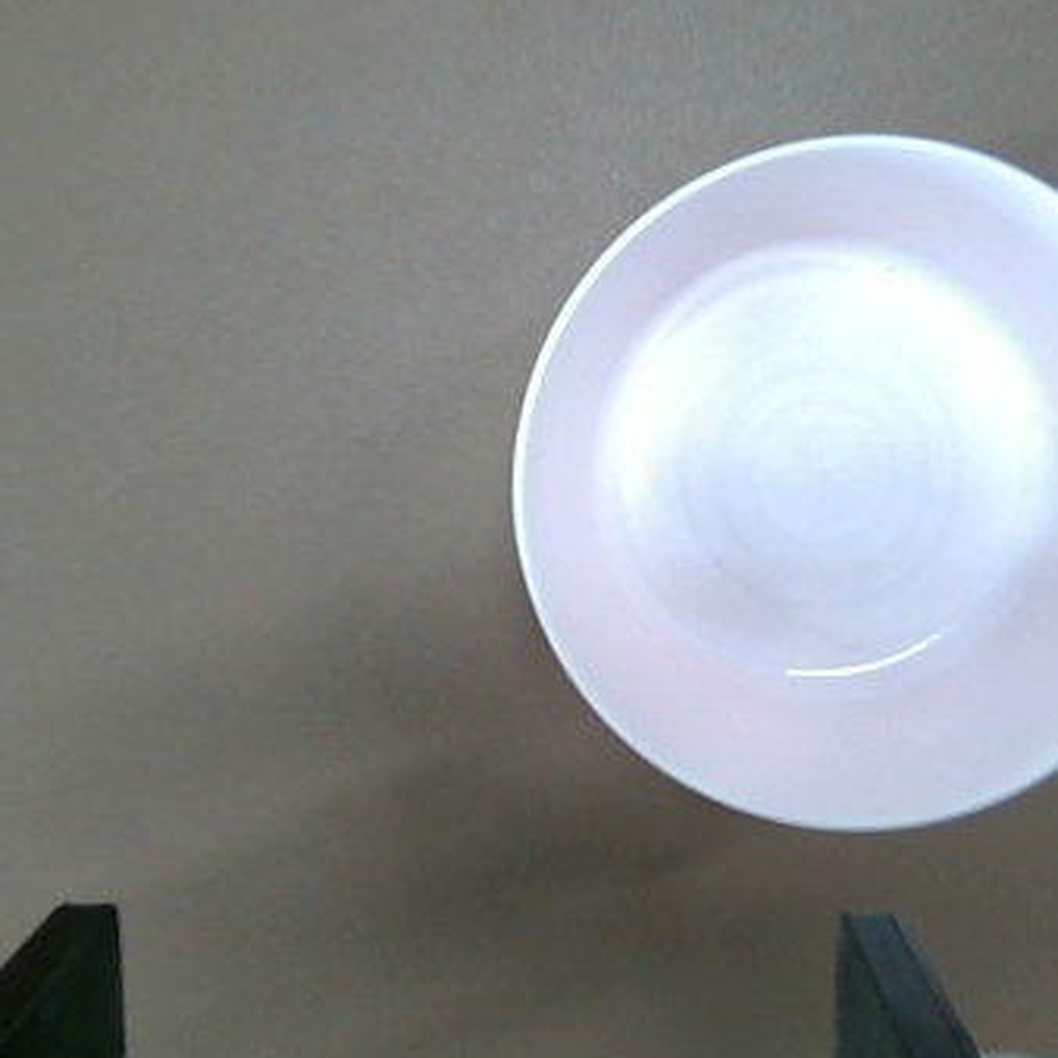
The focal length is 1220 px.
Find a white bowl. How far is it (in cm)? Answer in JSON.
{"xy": [868, 430], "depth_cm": 24.7}
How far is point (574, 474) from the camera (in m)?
0.236
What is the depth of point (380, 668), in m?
0.255
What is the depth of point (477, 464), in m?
0.252
